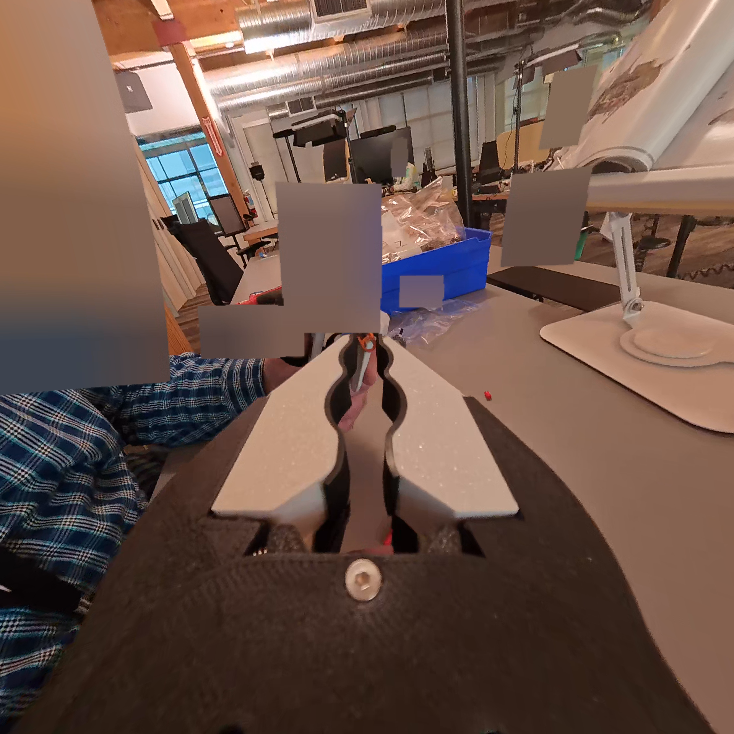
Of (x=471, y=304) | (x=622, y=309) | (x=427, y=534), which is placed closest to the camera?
(x=427, y=534)

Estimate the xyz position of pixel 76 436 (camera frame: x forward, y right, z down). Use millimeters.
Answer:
(258, -243, 58)

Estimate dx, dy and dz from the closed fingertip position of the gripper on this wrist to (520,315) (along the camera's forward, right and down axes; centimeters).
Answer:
(32.9, 23.9, -6.6)

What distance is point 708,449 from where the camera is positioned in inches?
9.27

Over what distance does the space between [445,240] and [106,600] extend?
61.2cm

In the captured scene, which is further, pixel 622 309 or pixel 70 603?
pixel 622 309

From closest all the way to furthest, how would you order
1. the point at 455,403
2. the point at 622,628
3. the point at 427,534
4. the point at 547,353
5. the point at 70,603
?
the point at 622,628, the point at 427,534, the point at 455,403, the point at 70,603, the point at 547,353

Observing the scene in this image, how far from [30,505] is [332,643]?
0.28m

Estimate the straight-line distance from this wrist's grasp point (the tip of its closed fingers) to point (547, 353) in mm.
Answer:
323

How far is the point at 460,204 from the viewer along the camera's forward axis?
110.6cm

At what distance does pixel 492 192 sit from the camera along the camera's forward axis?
2385 millimetres

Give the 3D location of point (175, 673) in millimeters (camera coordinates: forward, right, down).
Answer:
(40, -25, 40)

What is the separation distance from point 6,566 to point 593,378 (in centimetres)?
48.9

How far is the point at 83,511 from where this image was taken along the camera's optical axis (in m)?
0.24

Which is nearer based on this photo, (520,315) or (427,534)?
(427,534)

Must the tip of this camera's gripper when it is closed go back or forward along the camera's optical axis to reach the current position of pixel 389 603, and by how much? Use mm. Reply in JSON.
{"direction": "back", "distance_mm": 106}

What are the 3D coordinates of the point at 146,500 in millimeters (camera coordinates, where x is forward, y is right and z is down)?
(331, -236, 144)

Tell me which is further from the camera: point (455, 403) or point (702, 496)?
point (702, 496)

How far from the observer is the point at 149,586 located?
5.2 centimetres

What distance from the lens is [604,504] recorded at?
0.720 feet

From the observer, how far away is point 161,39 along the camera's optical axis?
12.121 feet

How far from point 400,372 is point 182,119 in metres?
6.86

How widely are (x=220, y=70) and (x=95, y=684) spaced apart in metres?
7.05

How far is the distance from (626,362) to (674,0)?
357 millimetres

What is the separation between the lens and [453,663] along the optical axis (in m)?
0.04

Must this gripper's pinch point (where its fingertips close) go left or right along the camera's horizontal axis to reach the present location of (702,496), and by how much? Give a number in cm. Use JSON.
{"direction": "right", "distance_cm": 22.7}

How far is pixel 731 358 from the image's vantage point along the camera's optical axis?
0.30 meters
